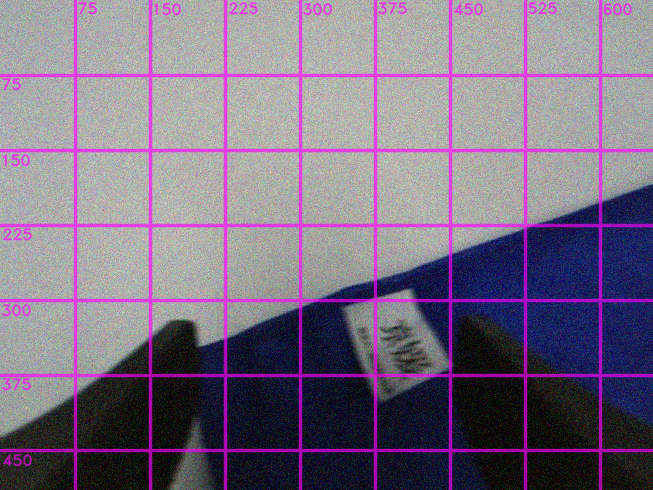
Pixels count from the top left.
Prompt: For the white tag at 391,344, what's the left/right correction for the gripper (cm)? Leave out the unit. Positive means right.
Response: +2.4

